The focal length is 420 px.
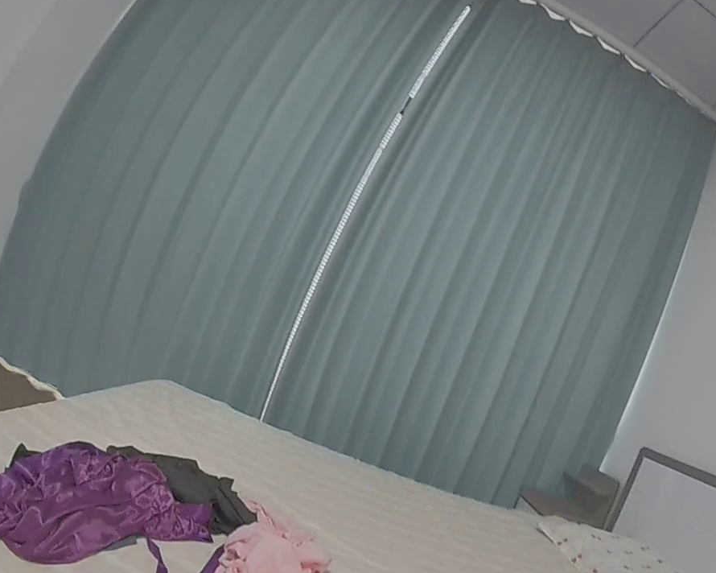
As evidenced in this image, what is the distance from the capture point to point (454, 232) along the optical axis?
1.903m

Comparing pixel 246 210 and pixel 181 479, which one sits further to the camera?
pixel 246 210

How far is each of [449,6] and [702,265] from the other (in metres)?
1.886

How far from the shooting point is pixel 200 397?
1562 millimetres

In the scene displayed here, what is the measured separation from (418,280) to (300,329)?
564 millimetres

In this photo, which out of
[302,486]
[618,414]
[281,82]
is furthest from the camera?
[281,82]

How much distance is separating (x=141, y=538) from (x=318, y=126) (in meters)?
1.796

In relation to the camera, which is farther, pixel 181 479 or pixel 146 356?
pixel 146 356

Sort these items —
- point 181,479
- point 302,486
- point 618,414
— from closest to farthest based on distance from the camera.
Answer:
1. point 181,479
2. point 302,486
3. point 618,414

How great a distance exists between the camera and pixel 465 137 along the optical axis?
6.413 feet

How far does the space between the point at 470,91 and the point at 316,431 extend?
1764mm

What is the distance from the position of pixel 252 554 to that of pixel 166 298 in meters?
1.595

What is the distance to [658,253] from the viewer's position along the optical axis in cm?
182.8

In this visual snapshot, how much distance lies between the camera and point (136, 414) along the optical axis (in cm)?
115.1

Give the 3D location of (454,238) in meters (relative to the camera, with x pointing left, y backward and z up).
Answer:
(-0.429, -1.898, 0.226)

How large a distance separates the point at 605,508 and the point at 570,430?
1.416 ft

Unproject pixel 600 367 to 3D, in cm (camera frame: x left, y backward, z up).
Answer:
(-117.8, -178.5, -37.1)

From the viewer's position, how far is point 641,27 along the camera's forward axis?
5.832 ft

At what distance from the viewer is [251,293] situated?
1.927 meters

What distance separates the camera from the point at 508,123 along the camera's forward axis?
1.957m

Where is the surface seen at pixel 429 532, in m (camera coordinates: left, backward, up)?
(-0.164, -1.015, -0.672)

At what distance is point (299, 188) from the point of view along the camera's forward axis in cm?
197.0
